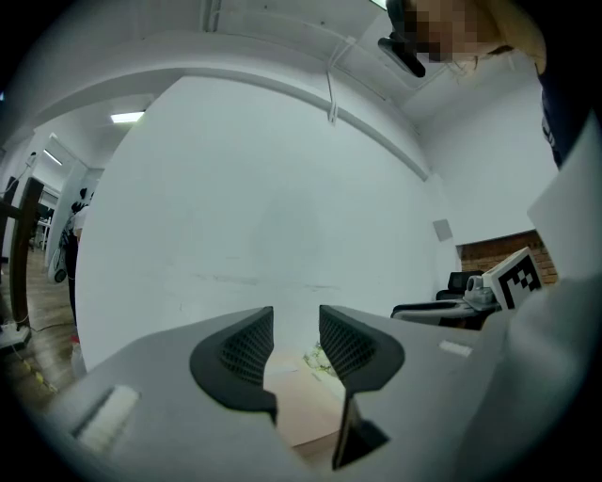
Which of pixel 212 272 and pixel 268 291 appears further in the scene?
pixel 268 291

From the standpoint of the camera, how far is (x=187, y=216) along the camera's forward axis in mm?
400

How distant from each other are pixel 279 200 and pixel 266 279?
0.974ft

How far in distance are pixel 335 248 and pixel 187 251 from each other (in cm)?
55.0

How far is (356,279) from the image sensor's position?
604 mm

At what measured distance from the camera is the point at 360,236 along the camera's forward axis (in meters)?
0.660

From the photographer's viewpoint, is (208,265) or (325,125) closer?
(208,265)

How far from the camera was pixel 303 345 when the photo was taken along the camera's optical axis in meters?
0.460

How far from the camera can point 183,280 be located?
1.199ft

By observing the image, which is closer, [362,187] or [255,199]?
[255,199]

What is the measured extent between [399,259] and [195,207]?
1055mm

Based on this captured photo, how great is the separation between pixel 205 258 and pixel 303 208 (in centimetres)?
40.0

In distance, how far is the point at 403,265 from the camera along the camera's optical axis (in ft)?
2.534

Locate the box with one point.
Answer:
(303, 408)

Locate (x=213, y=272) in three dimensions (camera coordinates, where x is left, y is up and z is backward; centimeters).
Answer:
(26.9, -11.0, -40.6)

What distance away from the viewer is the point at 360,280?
2.005 ft

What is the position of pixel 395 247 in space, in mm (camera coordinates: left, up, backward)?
(-589, -55, -764)

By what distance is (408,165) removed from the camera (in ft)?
3.636
